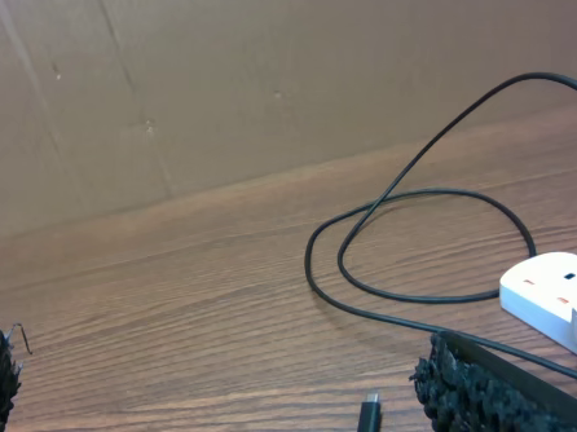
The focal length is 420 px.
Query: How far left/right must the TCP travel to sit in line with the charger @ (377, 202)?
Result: right: 162 millimeters
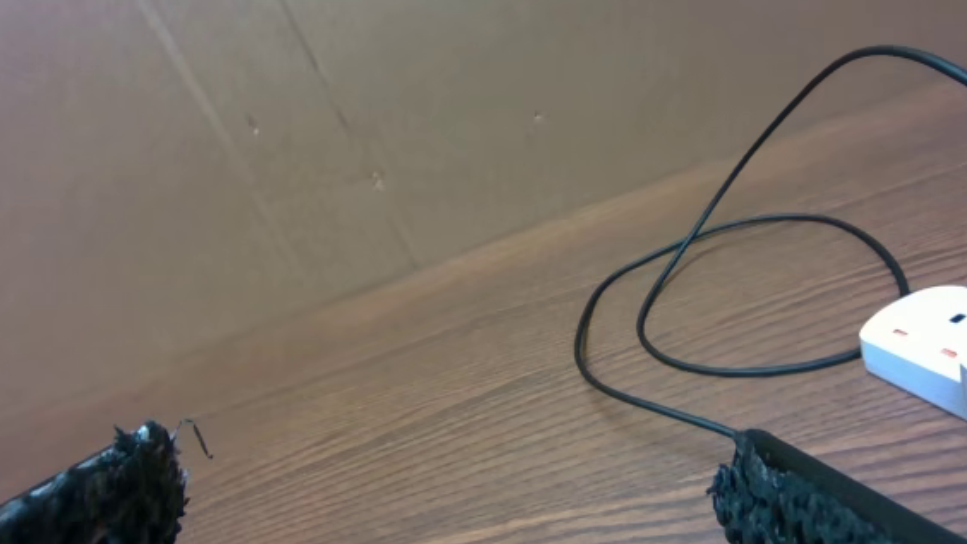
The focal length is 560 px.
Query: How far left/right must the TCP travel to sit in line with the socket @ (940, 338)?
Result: right: 227 millimeters
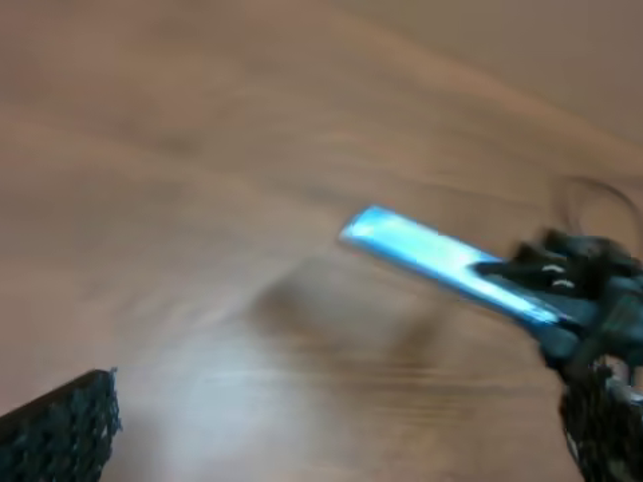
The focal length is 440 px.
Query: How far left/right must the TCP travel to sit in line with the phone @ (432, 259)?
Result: right: 74 millimeters
